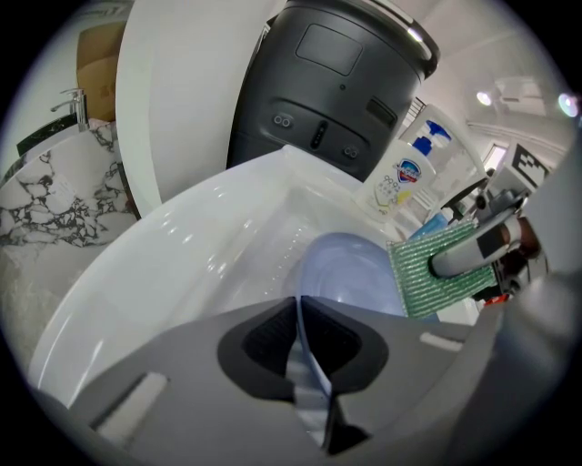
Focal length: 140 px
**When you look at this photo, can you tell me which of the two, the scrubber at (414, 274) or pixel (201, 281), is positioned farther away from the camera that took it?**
the scrubber at (414, 274)

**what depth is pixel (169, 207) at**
8 centimeters

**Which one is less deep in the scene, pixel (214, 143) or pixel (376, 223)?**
pixel (376, 223)

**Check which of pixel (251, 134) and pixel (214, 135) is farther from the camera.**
pixel (251, 134)

